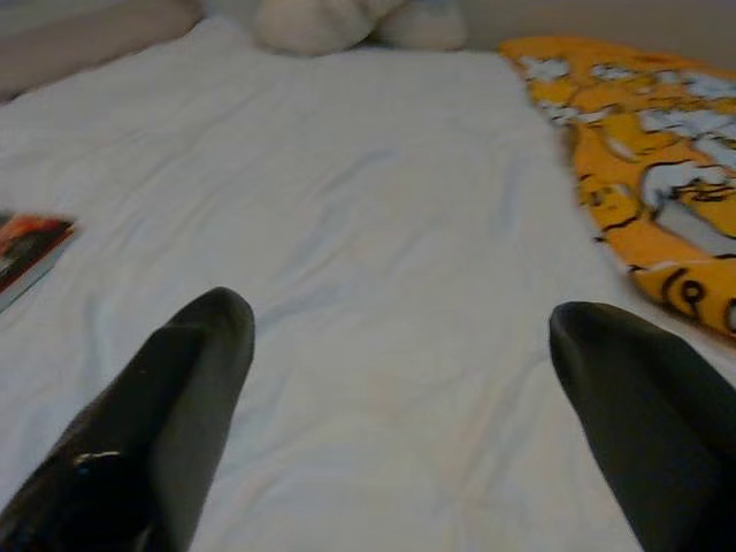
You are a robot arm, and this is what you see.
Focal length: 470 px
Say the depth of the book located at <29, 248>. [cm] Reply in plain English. The depth is 35.3 centimeters.
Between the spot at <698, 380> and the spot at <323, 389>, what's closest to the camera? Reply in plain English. Going with the spot at <698, 380>.
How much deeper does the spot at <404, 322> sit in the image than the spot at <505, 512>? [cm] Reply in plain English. It's 9.9 centimeters deeper.
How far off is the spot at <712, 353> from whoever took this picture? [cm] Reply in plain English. It's 31.5 centimeters away.
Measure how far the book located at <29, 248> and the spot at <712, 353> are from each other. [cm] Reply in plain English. Estimated: 49.8 centimeters.
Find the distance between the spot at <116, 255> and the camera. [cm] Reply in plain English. That's 37.1 centimeters.
